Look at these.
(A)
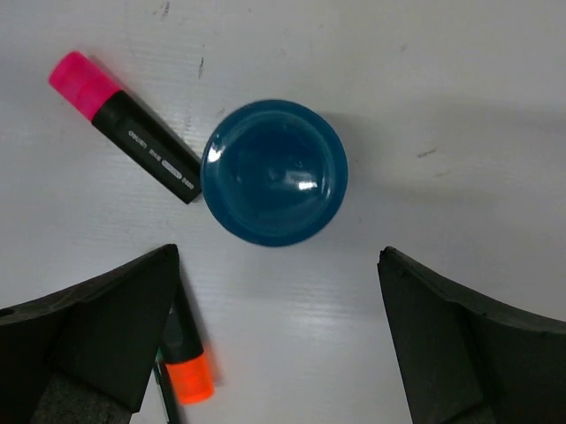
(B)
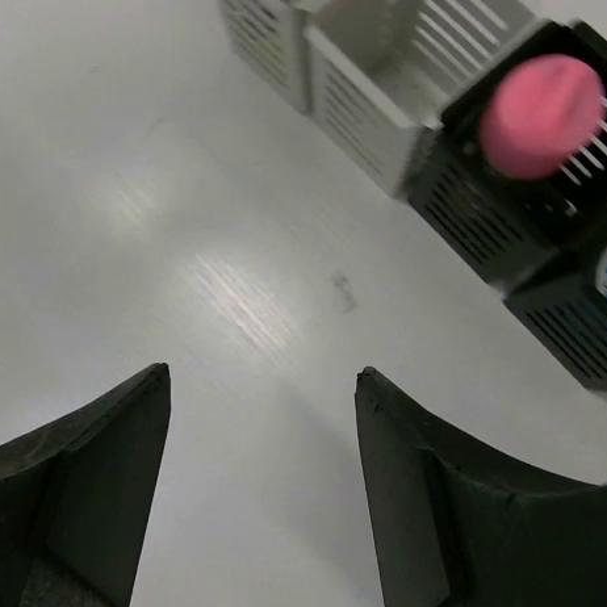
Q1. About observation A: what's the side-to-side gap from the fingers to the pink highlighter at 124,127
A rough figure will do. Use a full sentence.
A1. Centering the tool tip on the pink highlighter at 124,127 calls for a sideways translation of 90 millimeters left.

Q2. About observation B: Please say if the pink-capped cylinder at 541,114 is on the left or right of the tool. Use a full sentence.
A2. Compared with the jaws, the pink-capped cylinder at 541,114 is off to the right.

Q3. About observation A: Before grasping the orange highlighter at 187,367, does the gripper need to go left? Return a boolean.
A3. True

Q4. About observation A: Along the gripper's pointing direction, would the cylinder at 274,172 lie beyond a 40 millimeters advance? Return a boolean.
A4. False

